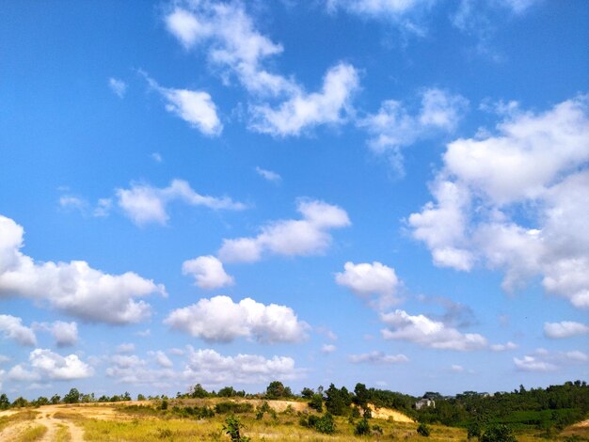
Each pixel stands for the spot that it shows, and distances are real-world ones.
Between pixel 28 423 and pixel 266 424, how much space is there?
30143mm

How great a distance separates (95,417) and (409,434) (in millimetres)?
44996

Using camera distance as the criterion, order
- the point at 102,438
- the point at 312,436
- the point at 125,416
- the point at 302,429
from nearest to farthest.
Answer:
the point at 102,438
the point at 312,436
the point at 302,429
the point at 125,416

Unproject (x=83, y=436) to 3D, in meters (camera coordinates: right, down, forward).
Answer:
(-19.52, 19.95, 41.41)

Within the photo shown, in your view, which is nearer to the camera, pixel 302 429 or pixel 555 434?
pixel 302 429

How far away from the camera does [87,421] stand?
189 ft

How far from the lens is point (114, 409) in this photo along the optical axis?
75750 millimetres

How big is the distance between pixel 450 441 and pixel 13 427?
51.5 meters

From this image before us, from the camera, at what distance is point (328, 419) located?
57812 millimetres

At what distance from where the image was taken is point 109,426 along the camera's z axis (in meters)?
50.6

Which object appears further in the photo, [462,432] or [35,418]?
[462,432]

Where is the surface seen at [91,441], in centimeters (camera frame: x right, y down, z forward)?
(-1723, 1875, 3809)

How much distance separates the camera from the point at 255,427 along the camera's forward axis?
187ft

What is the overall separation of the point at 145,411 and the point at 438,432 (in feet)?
156

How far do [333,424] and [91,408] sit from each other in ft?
143

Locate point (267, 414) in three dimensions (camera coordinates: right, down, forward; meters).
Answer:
(-4.61, 33.27, 77.12)

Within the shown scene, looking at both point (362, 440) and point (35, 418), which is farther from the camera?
point (35, 418)

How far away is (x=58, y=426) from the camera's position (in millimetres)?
51844

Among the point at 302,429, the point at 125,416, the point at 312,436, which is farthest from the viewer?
the point at 125,416

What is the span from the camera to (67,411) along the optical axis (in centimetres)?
7019

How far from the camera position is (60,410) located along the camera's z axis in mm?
70938

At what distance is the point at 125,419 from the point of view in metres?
63.3

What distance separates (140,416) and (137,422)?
14894mm
